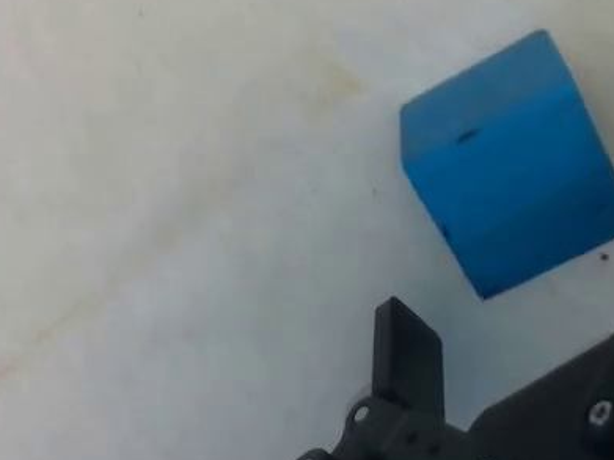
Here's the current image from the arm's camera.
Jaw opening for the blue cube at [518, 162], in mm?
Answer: About 47 mm.
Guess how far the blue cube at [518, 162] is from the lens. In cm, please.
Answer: It's about 24.2 cm away.
